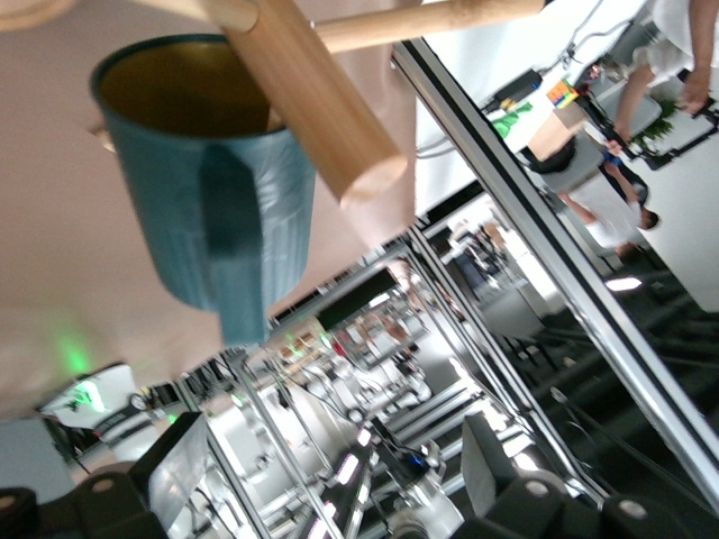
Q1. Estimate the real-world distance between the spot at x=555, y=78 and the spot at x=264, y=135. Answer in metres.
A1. roughly 1.265 m

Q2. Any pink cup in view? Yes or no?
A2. no

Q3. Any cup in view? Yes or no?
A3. yes

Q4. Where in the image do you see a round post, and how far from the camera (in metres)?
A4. x=320, y=107, 0.122 m

